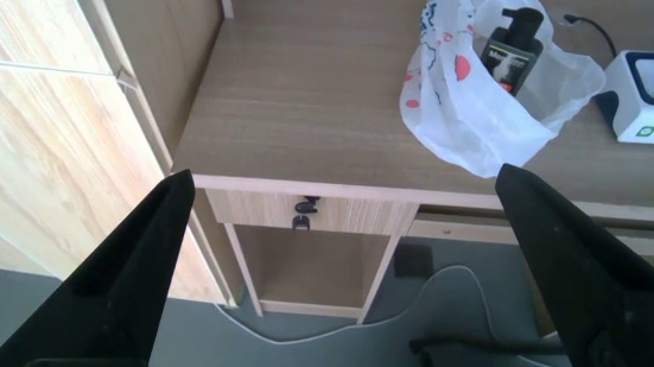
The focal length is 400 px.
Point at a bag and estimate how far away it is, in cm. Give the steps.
Location: (486, 77)
Edge pixels: (415, 135), (546, 13)
Span in the image = √((546 − 415)² + (135 − 13)²) = 179 px
Actual span ≈ 20.1 cm
Distance = focal length × actual span / span in the image = 400 × 20.1 / 179 = 44.9 cm
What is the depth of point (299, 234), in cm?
109.9
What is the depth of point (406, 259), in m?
1.185
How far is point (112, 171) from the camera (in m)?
0.567
